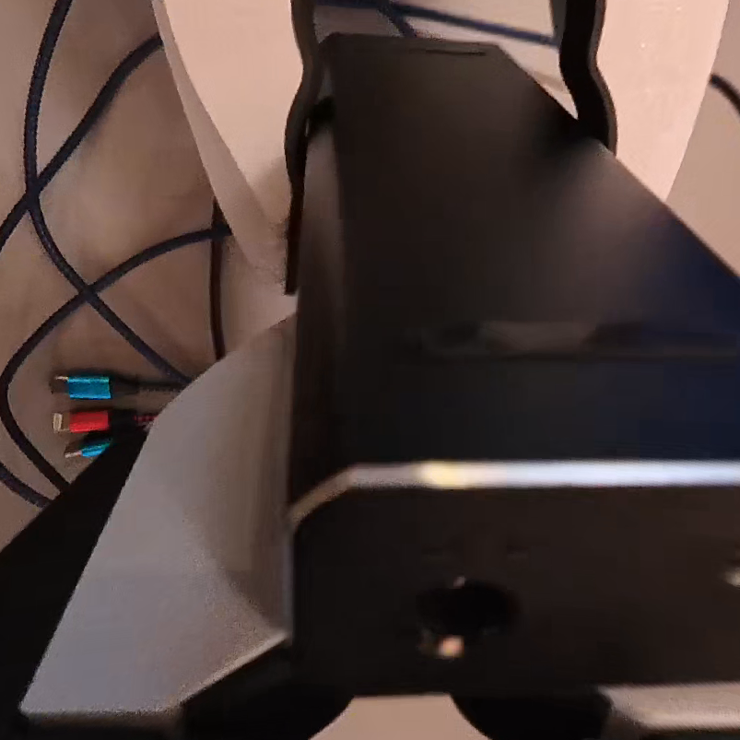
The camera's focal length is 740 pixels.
Is the distance from the camera to the surface at (325,132) smaller than the distance from the camera to the hub at (574,333)? Write 1 for yes and 0 for no.
0

The surface at (719,232) nearer to the lens than the surface at (591,209)? Write 1 for yes and 0 for no.
0

Going by depth from the camera, is the surface at (496,691) the nearer one relative to the surface at (383,23)? Write 1 for yes and 0 for no.
1

Which is the closer of the two, the surface at (122,387) or the surface at (163,596)?
the surface at (163,596)

I need the actual distance from the surface at (122,387) to the hub at (574,333), not the on-screen one.
6.6 cm

